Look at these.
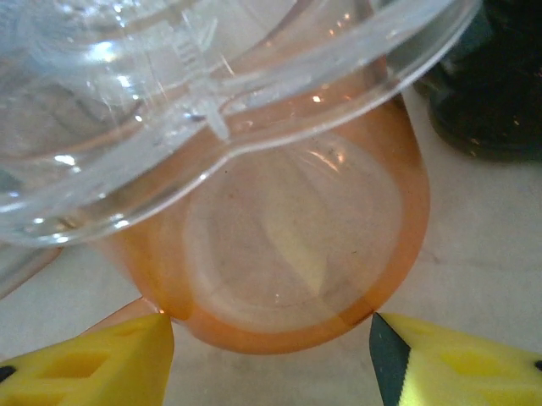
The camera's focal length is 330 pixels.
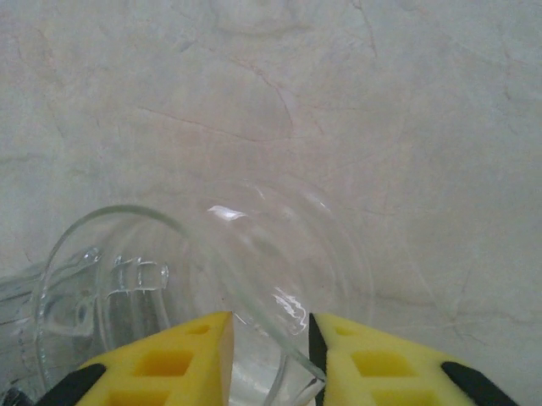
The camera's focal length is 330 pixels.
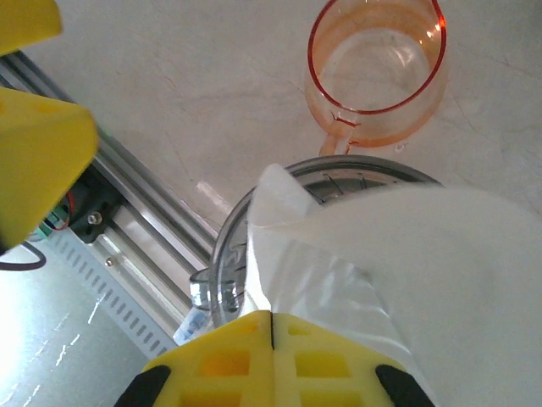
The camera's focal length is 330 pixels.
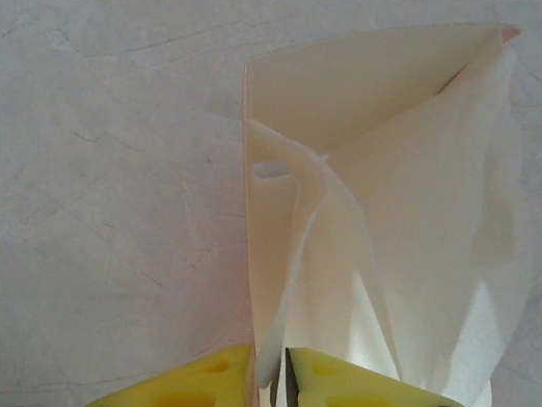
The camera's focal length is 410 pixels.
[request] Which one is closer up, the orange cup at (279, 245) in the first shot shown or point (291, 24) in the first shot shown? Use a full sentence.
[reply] Between the orange cup at (279, 245) in the first shot shown and point (291, 24) in the first shot shown, the one that comes first in depth is the orange cup at (279, 245) in the first shot shown.
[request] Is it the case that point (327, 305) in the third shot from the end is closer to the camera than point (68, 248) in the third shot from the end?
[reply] yes
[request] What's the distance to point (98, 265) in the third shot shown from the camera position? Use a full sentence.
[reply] The range from the camera to point (98, 265) in the third shot shown is 368 millimeters.
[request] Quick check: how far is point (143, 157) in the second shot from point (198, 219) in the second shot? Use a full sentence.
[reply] A straight line from point (143, 157) in the second shot to point (198, 219) in the second shot would be 65 millimeters long.
